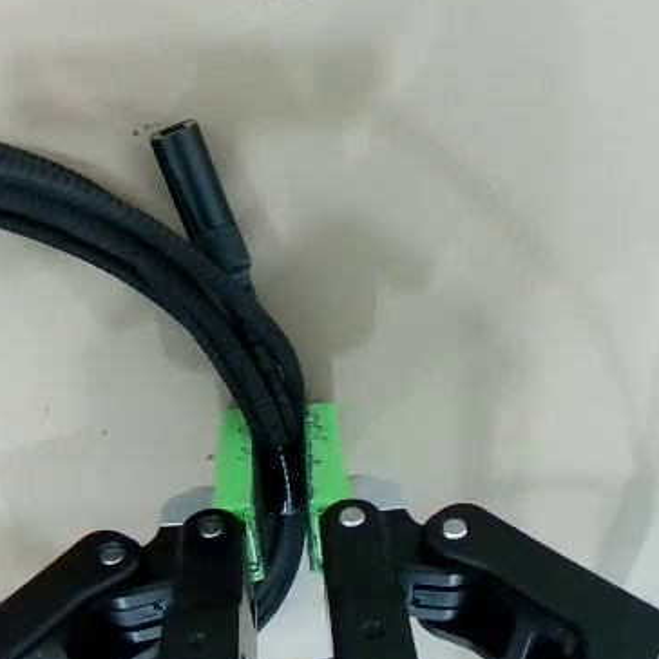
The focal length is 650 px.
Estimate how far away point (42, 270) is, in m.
0.141
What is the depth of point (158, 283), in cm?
13.5
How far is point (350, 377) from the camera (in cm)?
15.8
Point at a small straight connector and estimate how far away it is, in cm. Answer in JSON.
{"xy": [178, 145], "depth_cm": 12.7}
